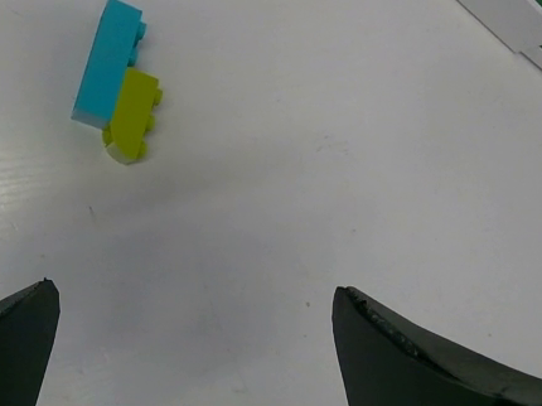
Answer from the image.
Prompt: Tell me whether the cyan lego seen at x=112, y=52 is left or right of the end effector. Reply in plain English.
Response: In this image, the cyan lego seen at x=112, y=52 sits on the gripper's left.

Prompt: Please estimate how far the cyan lego seen at x=112, y=52 lies ahead of the gripper tips along its pointing axis. Reply in plain English.
Response: Along the tool axis, the cyan lego seen at x=112, y=52 sits beyond the tool tip by 0.161 m.

